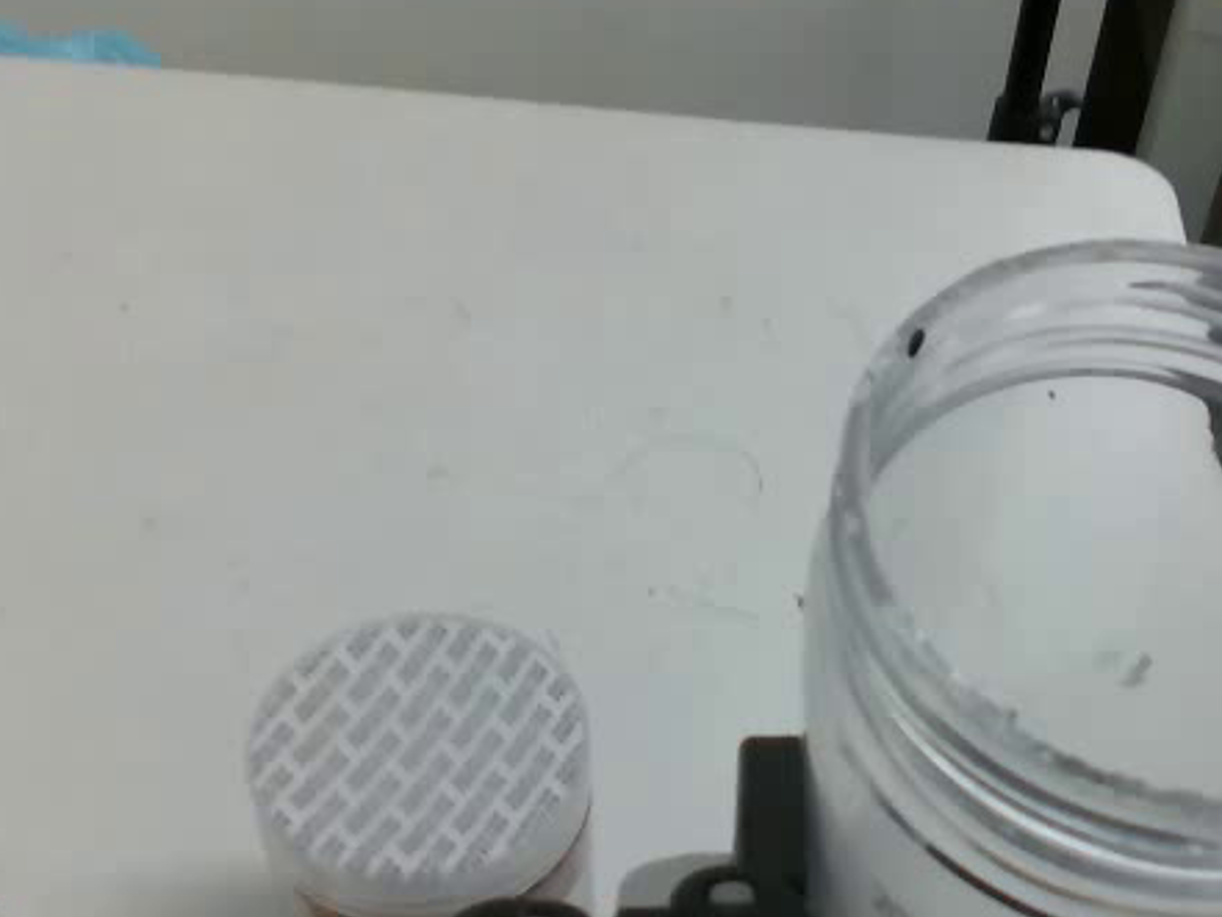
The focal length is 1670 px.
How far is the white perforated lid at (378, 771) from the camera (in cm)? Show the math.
Physical span ~ 6.1 cm
Edges: (250, 786), (586, 749)
Span in pixels = sqrt((586 - 250)**2 + (786 - 749)**2) = 338 px
Distance from the camera = focal length * physical span / span in pixels = 1670 * 6.1 / 338 = 30.1 cm
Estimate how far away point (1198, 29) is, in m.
1.016
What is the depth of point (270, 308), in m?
0.582
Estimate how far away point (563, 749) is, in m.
0.319
